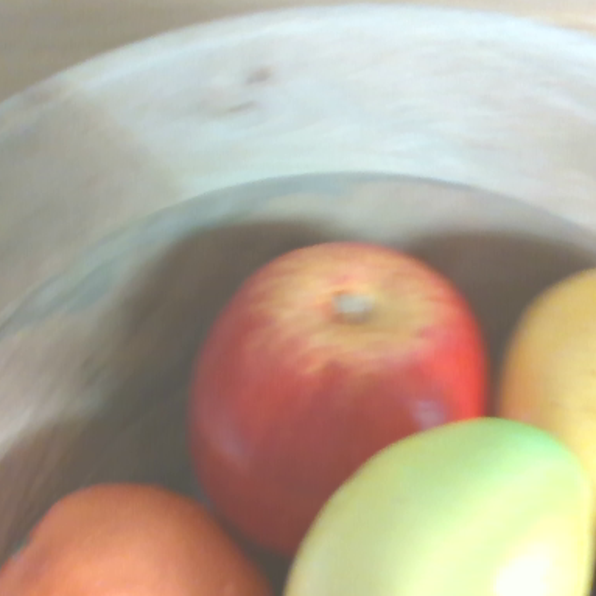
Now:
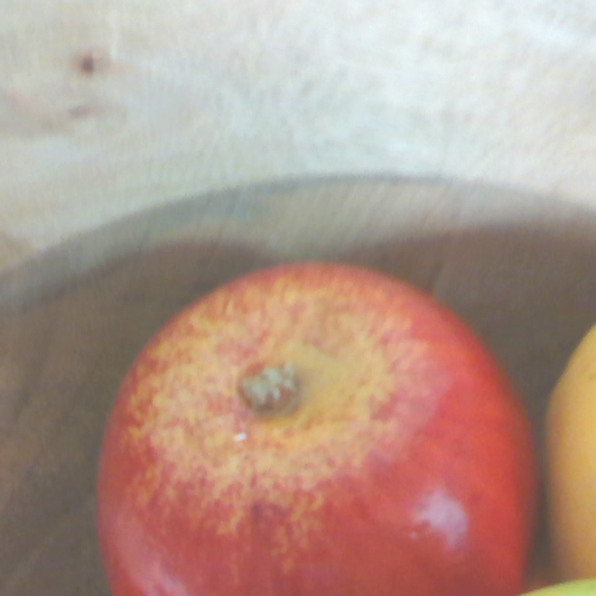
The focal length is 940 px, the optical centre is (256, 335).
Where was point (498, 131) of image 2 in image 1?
[517, 161]
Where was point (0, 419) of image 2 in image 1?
[134, 317]
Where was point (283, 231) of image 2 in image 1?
[357, 209]
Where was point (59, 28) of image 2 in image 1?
[250, 50]
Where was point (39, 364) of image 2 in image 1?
[169, 281]
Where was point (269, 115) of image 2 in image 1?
[367, 127]
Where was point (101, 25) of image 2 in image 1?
[276, 52]
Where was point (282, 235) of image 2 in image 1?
[355, 212]
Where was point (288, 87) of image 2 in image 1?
[384, 110]
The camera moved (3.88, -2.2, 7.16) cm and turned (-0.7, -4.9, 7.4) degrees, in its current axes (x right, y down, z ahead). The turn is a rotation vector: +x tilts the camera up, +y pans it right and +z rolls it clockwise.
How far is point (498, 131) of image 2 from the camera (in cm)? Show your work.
Match in image 1: (517, 161)
Lens distortion: small
With the camera's turn undone = (517, 161) rotated by (0.7, 4.9, -7.4) degrees = (580, 106)
Shift in x = 580 − 498 = 82 px
Pixels from centre = 580 − 256 = 324 px
Depth = (focal length × move right − pixels from centre × move ahead) / shift = (940 × 3.88 − 324 × 7.16) / 82 = (3647.2 − 2319.84) / 82 = 1327.36 / 82 = 16.2 cm
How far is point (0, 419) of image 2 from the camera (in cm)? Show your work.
Match in image 1: (134, 317)
Lens distortion: small
With the camera's turn undone = (134, 317) rotated by (0.7, 4.9, -7.4) degrees = (213, 316)
Shift in x = 213 − 0 = 213 px
Pixels from centre = 213 − 256 = -43 px
Depth = (focal length × move right − pixels from centre × move ahead) / shift = (940 × 3.88 − (-43) × 7.16) / 213 = (3647.2 − (-307.88)) / 213 = 3955.08 / 213 = 18.6 cm
